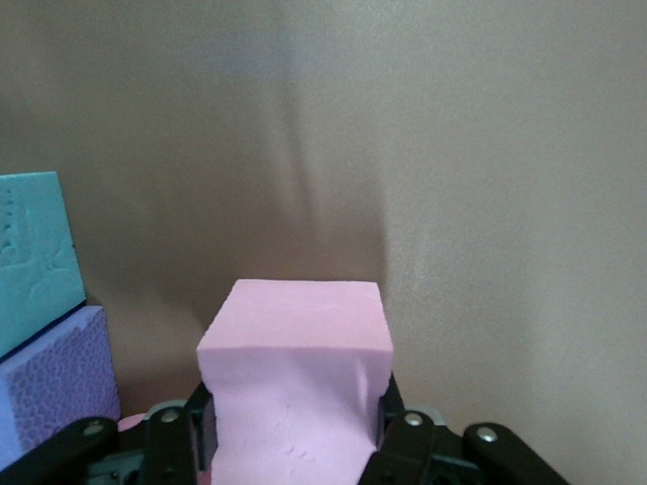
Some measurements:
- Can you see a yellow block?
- no
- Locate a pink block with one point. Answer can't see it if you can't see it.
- (295, 354)
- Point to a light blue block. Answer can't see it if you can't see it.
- (35, 253)
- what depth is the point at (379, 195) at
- 16.8cm
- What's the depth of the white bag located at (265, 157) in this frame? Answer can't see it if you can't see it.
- can't see it
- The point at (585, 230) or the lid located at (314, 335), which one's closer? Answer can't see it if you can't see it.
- can't see it
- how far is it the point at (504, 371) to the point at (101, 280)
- 19.3cm
